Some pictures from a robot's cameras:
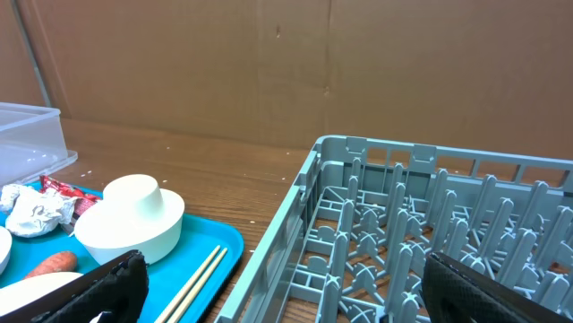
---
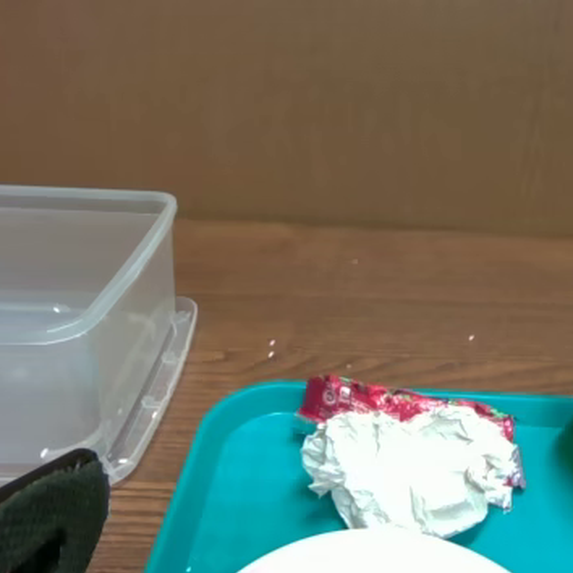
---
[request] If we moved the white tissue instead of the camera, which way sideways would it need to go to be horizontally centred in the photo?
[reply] left
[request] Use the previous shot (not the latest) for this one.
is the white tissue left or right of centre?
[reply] left
